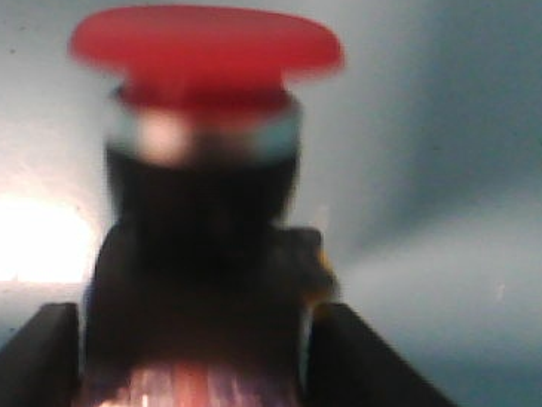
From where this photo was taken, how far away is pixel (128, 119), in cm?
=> Roughly 10.1 cm from the viewpoint.
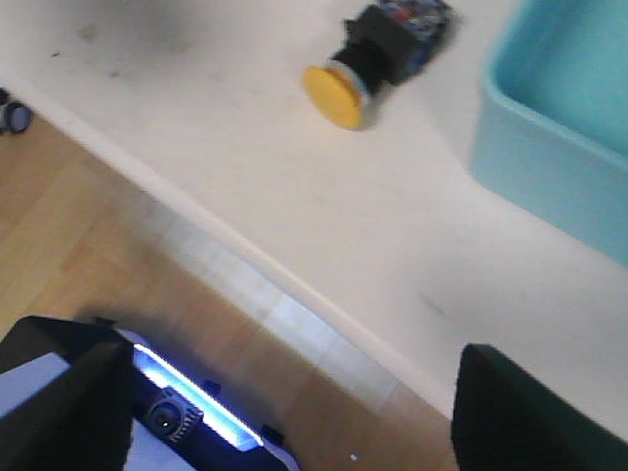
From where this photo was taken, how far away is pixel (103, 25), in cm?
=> Roughly 34.8 cm from the viewpoint.
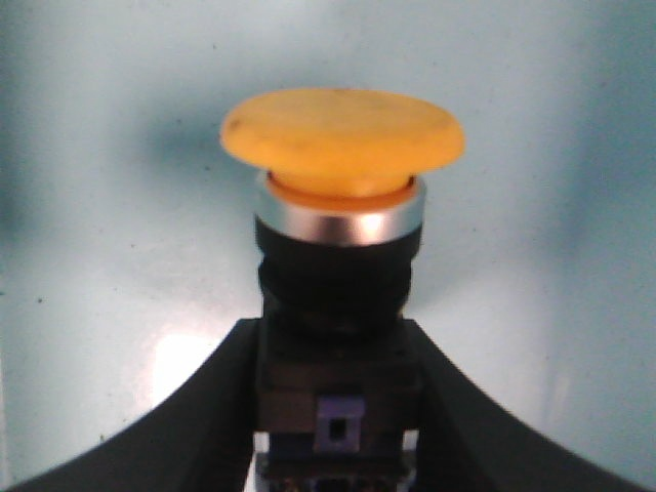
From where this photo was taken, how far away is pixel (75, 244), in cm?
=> Roughly 14.4 cm from the viewpoint.
